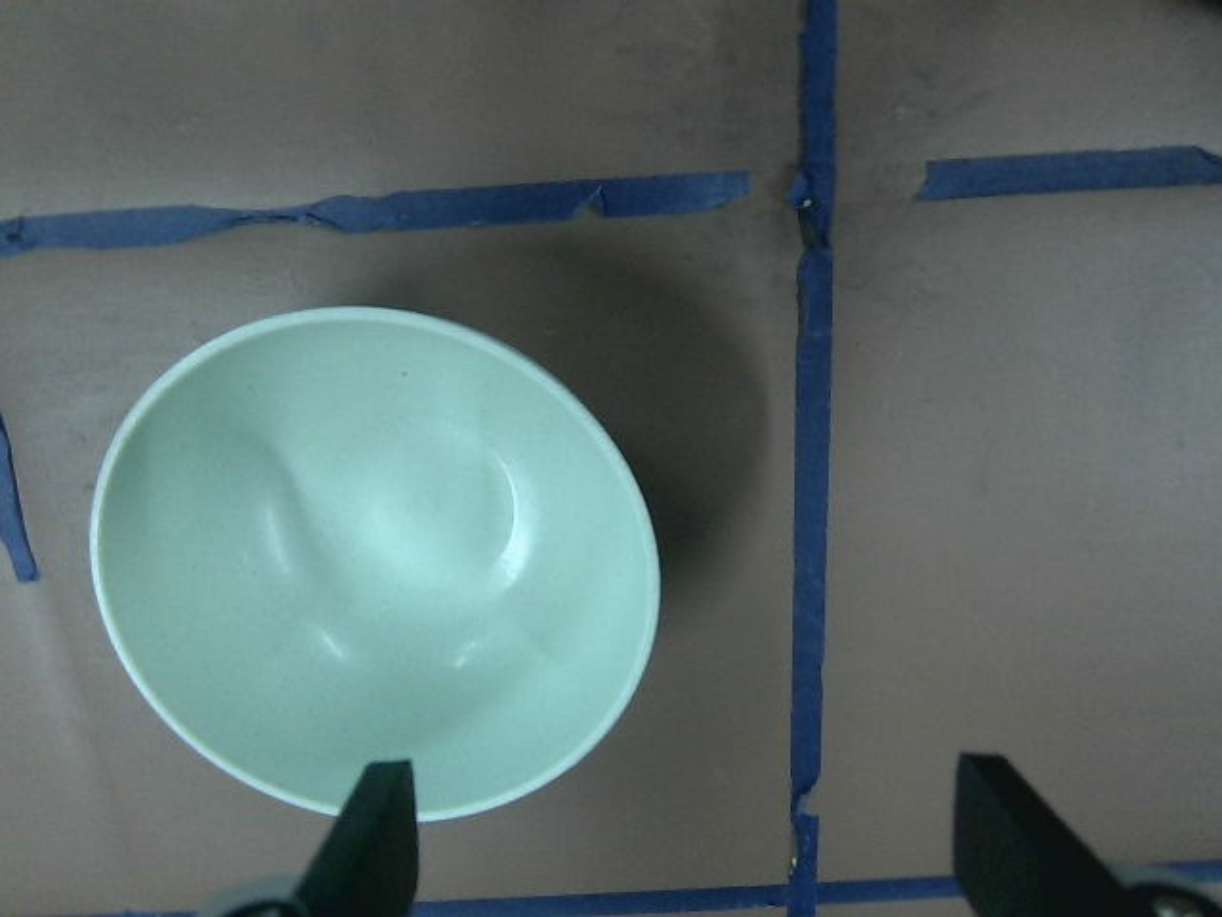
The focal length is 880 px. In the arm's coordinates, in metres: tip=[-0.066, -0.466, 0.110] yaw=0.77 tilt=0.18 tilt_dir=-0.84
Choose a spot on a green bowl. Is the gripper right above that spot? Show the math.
Green bowl: pixel (371, 543)
Going straight down, the gripper lands at: (657, 551)
Error right in the picture: about -0.085 m
Error up in the picture: about 0.007 m
Picture right, in the arm's axes = (cos(yaw), sin(yaw)) = (cos(0.77), sin(0.77)) = (0.718, 0.696)
Picture up, in the arm's axes = (-sin(yaw), cos(yaw)) = (-0.696, 0.718)
Move = error right * picture right + error up * picture up = -0.085 * (0.718, 0.696) + 0.007 * (-0.696, 0.718) = (-0.066, -0.054) m
New position = tip + move = (-0.066, -0.466) + (-0.066, -0.054) = (-0.132, -0.520) m
Length of the move = sqrt((-0.066)^2 + (-0.054)^2) = 0.085 m
Lined up (within 0.02 m)? 0.085 >= 0.02, so no
